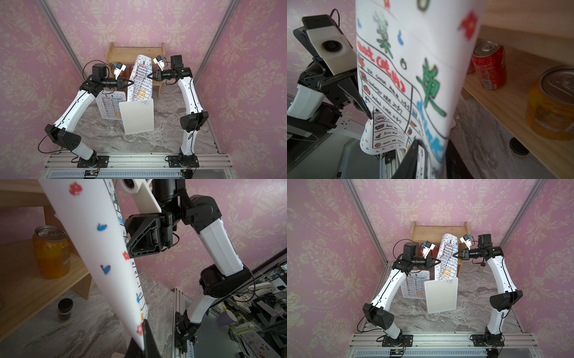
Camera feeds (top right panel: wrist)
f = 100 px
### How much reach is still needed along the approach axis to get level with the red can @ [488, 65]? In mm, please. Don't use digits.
one hundred forty-six millimetres

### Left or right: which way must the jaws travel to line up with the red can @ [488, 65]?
right

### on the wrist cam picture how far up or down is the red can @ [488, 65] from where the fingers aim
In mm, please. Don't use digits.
thirty-four millimetres up

